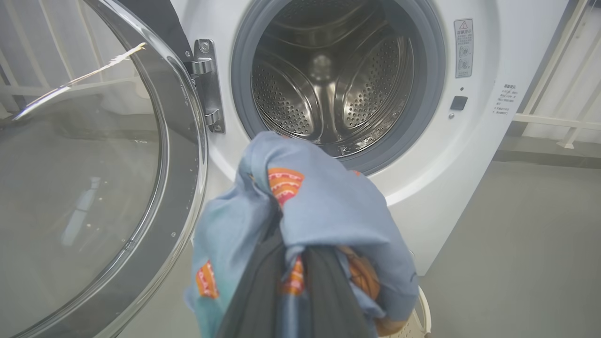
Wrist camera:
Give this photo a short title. Loading the washing machine
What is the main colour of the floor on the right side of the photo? Grey
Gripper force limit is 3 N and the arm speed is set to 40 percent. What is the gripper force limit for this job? 3 N
Seen from the camera, which is farther off, the soft blue garment at pixel 324,207 or point 227,158? point 227,158
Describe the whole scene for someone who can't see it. A gripper holds a bunched-up blue cloth with orange and pink patterns in front of a white front-loading washing machine. The machine's round door is swung open to the left, showing an empty-looking metal drum. White railings stand in the background on both sides.
